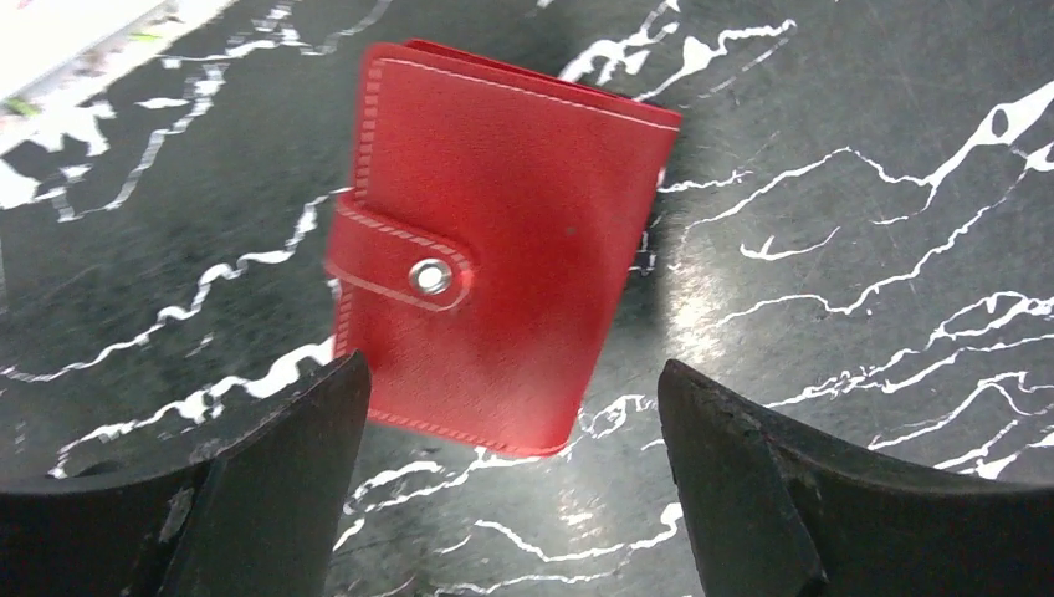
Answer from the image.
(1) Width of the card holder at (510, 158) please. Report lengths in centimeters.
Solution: The true width of the card holder at (510, 158) is 7.7 cm.
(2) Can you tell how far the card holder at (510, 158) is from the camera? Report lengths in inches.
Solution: In this image, the depth of the card holder at (510, 158) is roughly 5.2 in.
